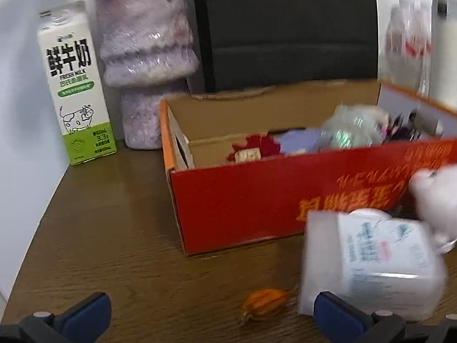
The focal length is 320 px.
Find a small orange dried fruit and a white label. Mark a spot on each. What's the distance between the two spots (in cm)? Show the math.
Small orange dried fruit: at (263, 304), depth ≈ 18.1 cm
White label: at (367, 263), depth ≈ 15.4 cm
Offset in the image plane ≈ 5.8 cm
Depth offset = 18.1 - 15.4 = 2.7 cm
Straight-line distance = √(offset in the image plane² + depth offset²) = √(5.8² + 2.7²) = 6.4 cm
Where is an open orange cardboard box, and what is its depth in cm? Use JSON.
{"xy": [251, 201], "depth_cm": 22.1}
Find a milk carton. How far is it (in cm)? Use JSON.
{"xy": [76, 83], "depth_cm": 38.5}
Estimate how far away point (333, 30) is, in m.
0.38
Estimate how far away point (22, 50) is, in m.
0.42
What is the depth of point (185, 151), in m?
0.36
